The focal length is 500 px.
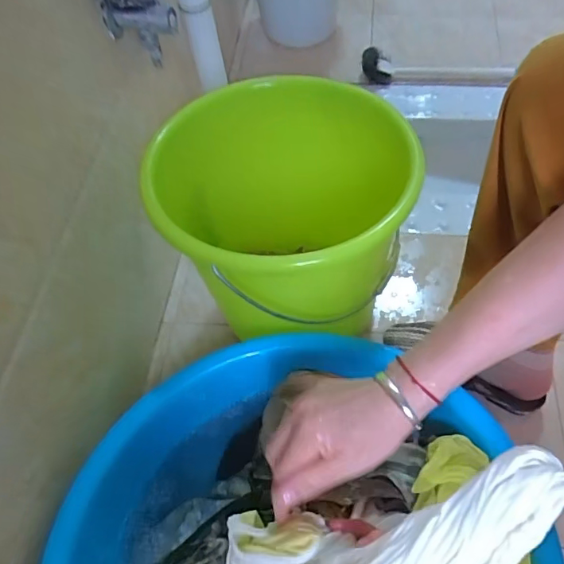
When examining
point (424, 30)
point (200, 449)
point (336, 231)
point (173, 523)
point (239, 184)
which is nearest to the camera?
point (173, 523)

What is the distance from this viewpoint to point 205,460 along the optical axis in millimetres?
628

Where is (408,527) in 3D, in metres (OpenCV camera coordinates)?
(0.084, 0.164, 0.317)

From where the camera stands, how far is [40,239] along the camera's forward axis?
21.41 inches

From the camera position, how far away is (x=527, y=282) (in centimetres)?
33.4

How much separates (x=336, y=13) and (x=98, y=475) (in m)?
1.11

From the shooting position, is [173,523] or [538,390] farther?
[538,390]

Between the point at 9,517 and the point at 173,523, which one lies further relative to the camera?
the point at 173,523

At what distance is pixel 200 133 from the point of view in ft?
2.08

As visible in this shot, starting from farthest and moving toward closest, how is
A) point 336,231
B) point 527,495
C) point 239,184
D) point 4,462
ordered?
point 336,231 → point 239,184 → point 4,462 → point 527,495

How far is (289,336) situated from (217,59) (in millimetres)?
544

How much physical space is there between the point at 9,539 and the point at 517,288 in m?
0.51

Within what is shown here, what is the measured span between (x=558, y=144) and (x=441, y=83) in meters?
0.85

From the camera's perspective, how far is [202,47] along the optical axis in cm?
87.5

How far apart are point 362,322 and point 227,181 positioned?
11.34 inches

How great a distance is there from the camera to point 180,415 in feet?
1.99

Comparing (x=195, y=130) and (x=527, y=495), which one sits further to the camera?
(x=195, y=130)

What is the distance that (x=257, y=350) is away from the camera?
0.60 metres

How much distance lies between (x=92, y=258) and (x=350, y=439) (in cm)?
41.4

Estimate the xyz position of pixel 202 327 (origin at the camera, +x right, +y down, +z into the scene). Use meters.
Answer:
(-0.126, 0.075, 0.825)

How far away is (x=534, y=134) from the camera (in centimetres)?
38.1

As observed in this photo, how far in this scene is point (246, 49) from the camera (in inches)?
45.29

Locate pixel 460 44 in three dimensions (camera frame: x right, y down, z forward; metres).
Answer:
(0.435, -0.569, 1.224)
